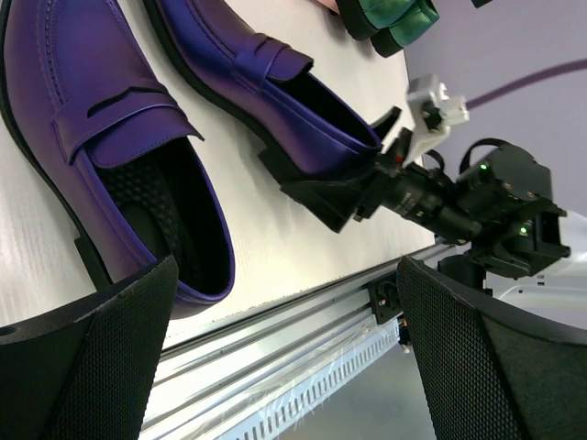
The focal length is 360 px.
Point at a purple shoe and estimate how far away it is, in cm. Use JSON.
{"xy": [88, 114], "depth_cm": 22.9}
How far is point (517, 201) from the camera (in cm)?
31.6
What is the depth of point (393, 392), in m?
0.578
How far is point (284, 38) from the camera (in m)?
0.491
